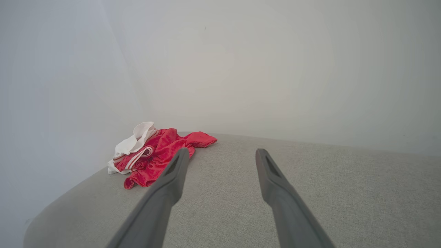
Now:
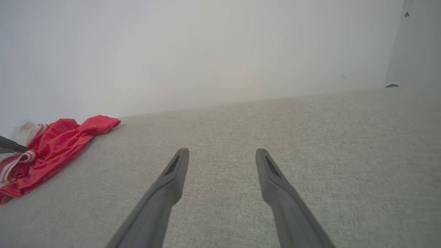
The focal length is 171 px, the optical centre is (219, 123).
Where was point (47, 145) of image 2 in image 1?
[166, 148]
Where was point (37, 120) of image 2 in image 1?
[128, 117]
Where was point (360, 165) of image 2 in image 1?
out of view
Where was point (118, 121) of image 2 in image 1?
[215, 139]
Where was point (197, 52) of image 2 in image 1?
[285, 89]
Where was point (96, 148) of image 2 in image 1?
[201, 160]
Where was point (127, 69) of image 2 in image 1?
[215, 92]
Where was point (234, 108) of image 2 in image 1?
[330, 153]
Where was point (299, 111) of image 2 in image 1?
[404, 172]
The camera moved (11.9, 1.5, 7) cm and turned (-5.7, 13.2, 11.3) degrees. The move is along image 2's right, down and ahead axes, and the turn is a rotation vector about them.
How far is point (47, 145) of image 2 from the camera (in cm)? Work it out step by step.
Same point in image 1: (166, 148)
Lens distortion: too large to triangulate
Depth ≈ 31.9 cm
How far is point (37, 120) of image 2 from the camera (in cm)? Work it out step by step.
Same point in image 1: (128, 117)
Lens distortion: too large to triangulate
Depth ≈ 79.3 cm
